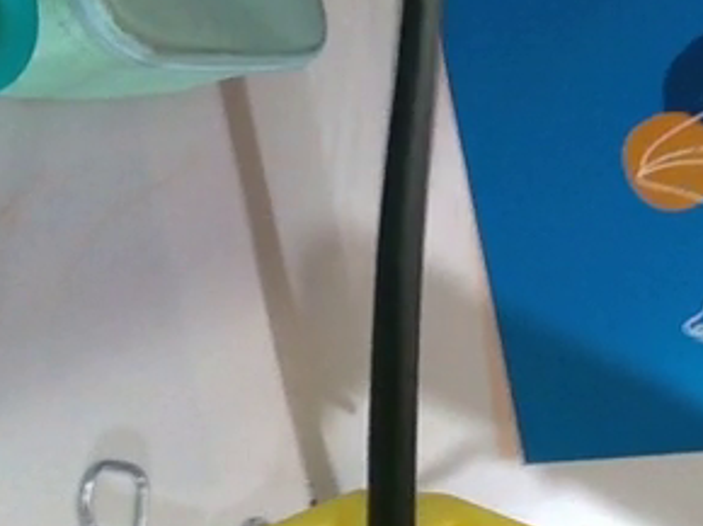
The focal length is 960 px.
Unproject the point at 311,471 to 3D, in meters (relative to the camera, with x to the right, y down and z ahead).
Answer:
(-0.026, 0.137, 0.647)

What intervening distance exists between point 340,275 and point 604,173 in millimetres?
199

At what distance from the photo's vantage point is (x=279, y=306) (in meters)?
0.64

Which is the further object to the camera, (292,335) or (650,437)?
(292,335)

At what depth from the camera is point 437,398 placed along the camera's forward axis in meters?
0.67

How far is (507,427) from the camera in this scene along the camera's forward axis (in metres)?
0.66

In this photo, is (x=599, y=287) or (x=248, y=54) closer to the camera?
(x=248, y=54)

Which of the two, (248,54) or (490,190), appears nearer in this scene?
(248,54)

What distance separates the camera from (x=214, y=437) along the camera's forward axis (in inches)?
21.66

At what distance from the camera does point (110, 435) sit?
46.9cm

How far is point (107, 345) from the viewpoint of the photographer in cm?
47.5

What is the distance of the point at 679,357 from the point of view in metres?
0.61

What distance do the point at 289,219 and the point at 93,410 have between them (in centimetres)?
26.1

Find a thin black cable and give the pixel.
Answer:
(406, 214)

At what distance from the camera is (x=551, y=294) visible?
62.8 centimetres

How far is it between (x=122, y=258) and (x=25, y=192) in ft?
0.24

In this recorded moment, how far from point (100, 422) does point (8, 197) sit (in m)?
0.12

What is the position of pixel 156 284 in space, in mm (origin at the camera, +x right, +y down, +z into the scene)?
(-104, 11, 518)
